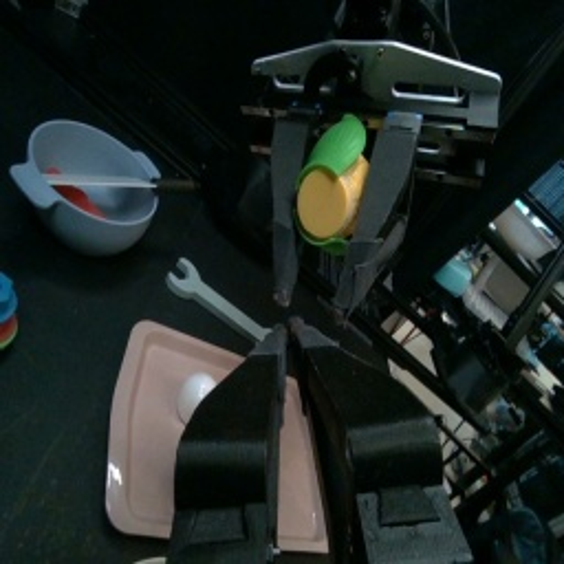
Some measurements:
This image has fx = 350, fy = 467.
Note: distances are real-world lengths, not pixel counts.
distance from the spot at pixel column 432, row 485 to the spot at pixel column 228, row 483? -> As the crow flies, the spot at pixel column 432, row 485 to the spot at pixel column 228, row 483 is 42 mm.
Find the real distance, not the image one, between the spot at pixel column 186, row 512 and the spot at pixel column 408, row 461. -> The estimated distance from the spot at pixel column 408, row 461 to the spot at pixel column 186, row 512 is 46 mm.
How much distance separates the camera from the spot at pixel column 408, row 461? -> From the look of it, the spot at pixel column 408, row 461 is 71 mm from the camera.
